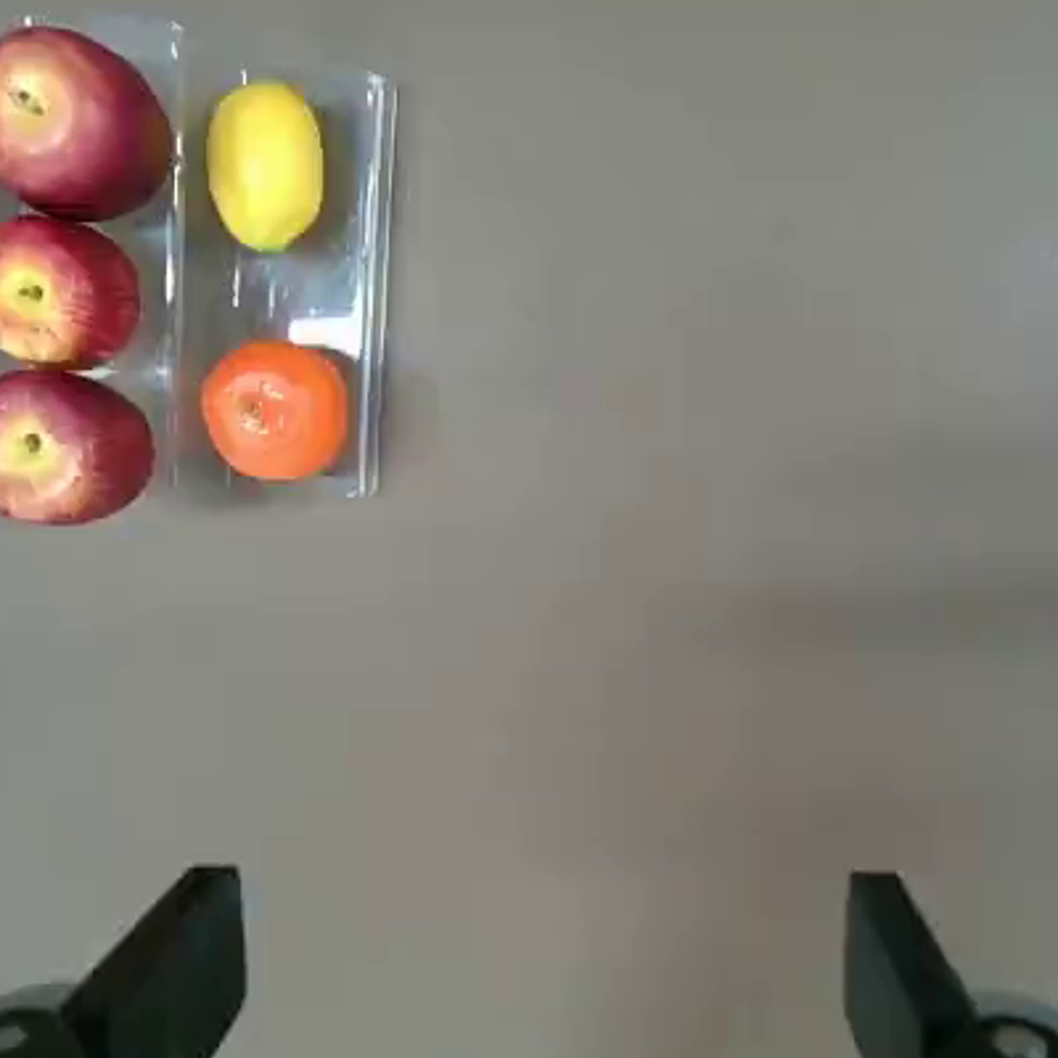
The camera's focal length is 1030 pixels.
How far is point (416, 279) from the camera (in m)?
0.59
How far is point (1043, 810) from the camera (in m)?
0.63
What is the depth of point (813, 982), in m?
0.65
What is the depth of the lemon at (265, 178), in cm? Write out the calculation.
Real span ≈ 8.2 cm
Endpoints: (265, 80), (265, 249)
Span in the image = 249 − 80 = 169 px
Distance = focal length × real span / span in the image = 1030 × 8.2 / 169 = 50.0 cm
